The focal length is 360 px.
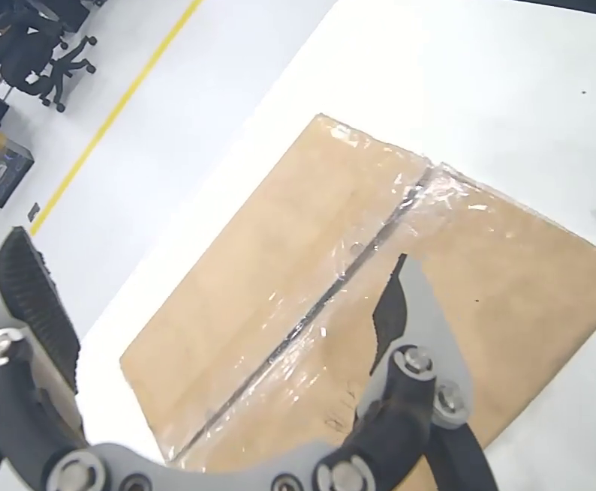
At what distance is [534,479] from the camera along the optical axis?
32.6 centimetres

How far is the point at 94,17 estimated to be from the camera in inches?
110.55

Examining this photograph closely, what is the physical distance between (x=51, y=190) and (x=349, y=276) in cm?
240.0

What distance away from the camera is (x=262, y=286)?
0.296 m

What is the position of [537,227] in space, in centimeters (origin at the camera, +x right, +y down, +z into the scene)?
(13.9, -1.1, 24.0)

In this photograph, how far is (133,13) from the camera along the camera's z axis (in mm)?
2406

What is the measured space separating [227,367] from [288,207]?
14.2 centimetres

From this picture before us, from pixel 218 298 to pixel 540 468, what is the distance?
0.300 metres

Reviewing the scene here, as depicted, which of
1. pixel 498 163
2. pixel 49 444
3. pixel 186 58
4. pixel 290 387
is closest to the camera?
pixel 49 444

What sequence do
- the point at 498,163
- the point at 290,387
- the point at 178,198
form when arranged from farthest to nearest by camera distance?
the point at 178,198
the point at 498,163
the point at 290,387

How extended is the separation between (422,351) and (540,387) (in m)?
0.161

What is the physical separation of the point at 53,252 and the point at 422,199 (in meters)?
2.074

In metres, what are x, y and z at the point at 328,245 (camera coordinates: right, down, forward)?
(0.022, 0.000, 0.286)

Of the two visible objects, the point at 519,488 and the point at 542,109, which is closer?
the point at 519,488

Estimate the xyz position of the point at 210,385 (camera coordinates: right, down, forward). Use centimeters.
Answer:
(-6.9, 11.4, 28.5)

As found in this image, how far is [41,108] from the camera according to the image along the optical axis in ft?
8.466

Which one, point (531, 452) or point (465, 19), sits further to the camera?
point (465, 19)

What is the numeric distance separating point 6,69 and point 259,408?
3.103 m

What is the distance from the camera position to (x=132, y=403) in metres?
0.507

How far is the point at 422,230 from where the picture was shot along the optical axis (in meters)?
0.263

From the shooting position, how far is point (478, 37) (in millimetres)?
488

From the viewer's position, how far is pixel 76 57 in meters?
2.582

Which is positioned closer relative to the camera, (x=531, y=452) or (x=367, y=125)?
(x=531, y=452)
